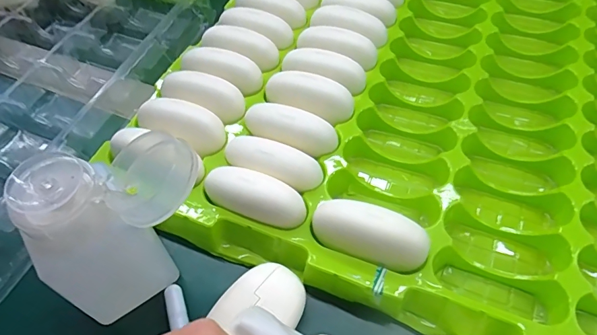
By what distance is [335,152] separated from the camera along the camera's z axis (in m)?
0.292

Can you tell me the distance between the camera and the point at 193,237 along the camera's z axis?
0.888ft

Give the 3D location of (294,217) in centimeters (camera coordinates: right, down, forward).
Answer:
(-0.2, 3.1, 25.4)

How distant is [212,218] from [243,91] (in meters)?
0.107

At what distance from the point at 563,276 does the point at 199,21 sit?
13.99 inches

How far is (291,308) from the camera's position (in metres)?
0.234

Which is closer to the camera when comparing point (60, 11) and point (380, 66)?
point (380, 66)

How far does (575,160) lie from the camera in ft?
0.896

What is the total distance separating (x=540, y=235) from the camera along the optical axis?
0.823 feet

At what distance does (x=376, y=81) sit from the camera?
0.332 m

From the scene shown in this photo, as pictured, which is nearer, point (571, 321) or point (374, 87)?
point (571, 321)

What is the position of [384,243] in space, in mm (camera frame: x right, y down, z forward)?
(50, 44, 241)

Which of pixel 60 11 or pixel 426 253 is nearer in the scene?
pixel 426 253

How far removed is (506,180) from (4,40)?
0.445 meters

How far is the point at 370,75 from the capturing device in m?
0.336

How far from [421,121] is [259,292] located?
0.636ft

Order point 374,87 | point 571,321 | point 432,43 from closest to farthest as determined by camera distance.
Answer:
point 571,321 < point 374,87 < point 432,43

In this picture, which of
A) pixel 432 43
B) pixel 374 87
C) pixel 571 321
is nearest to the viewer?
pixel 571 321

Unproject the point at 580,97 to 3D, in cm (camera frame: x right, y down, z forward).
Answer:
(21.0, -5.2, 30.9)

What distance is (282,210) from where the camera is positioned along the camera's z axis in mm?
249

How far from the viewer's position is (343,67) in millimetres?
320

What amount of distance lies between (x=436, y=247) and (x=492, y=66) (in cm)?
18.6

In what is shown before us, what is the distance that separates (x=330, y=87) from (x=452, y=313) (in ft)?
0.563
